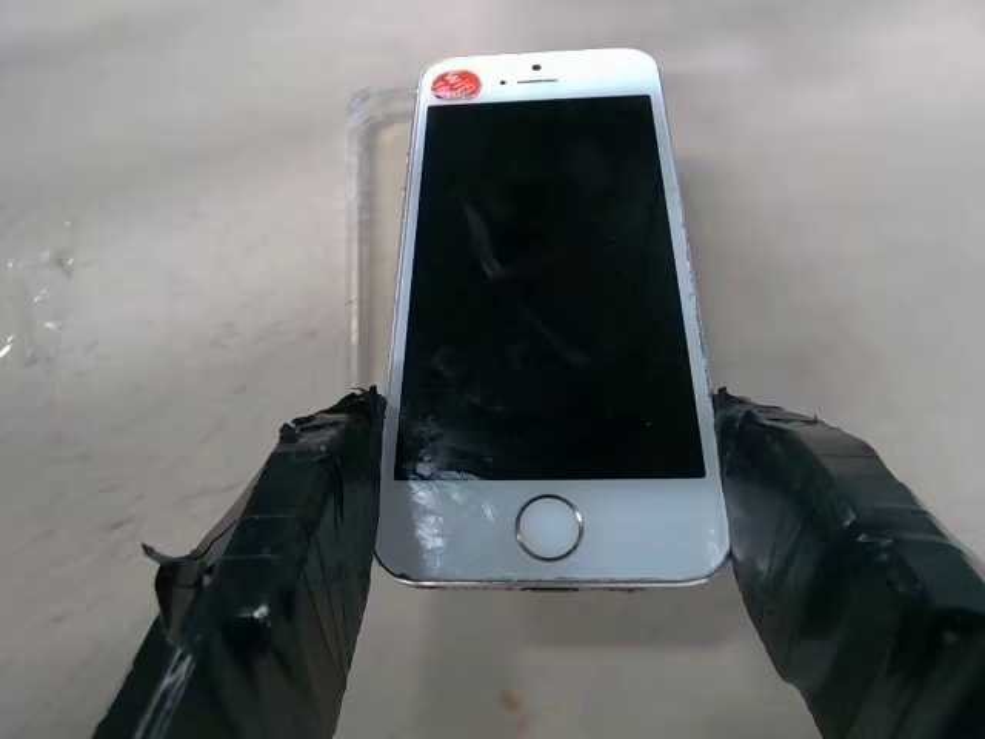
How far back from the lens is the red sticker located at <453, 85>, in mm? about 142 millimeters
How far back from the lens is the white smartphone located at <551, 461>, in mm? about 99 millimeters
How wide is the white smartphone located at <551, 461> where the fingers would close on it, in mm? about 55 millimeters
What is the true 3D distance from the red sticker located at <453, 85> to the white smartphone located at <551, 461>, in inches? about 3.7 inches
